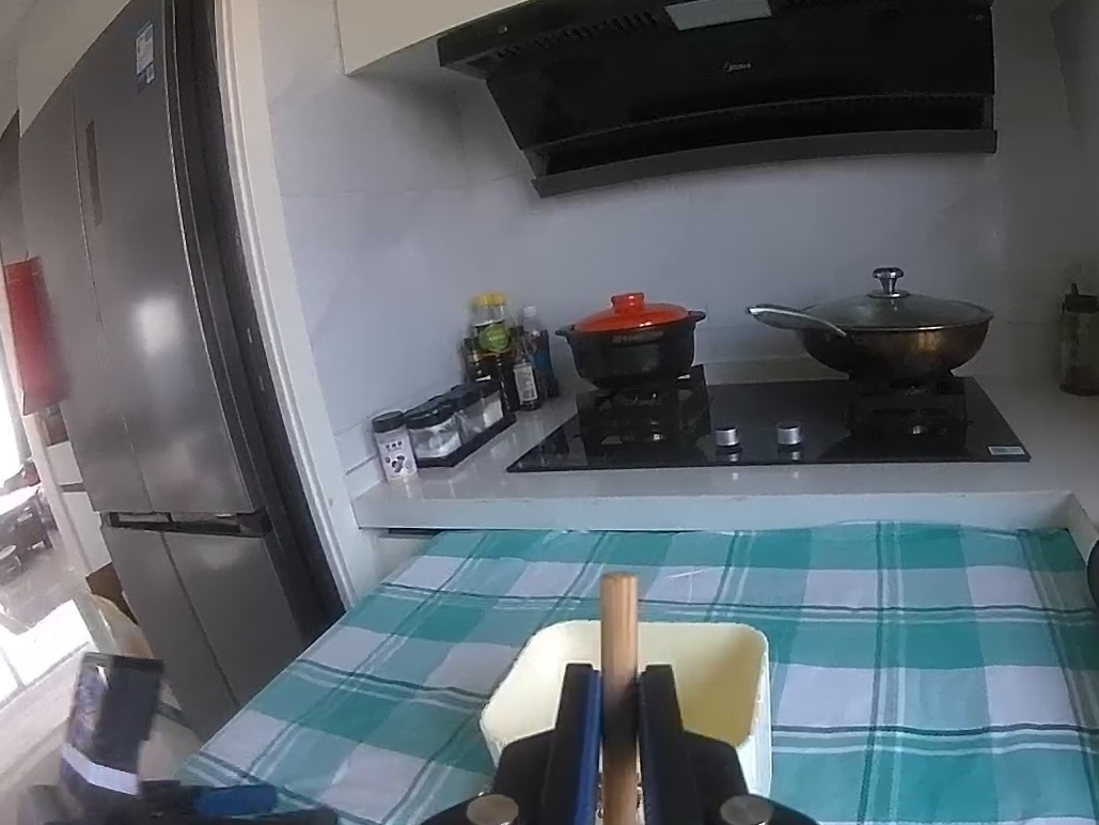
Operator: Would a person carrying the red-lidded pot at (631, 341) over to the wok have to move it toward the right or the left side of the photo?
Robot: right
Operator: Is the red-lidded pot at (631, 341) wider than 30 centimetres across? Reply YES or NO.
Robot: NO
Operator: From the camera's point of view, does the red-lidded pot at (631, 341) need to move closer or farther to get to the cream holder at (733, 678)?
Robot: closer
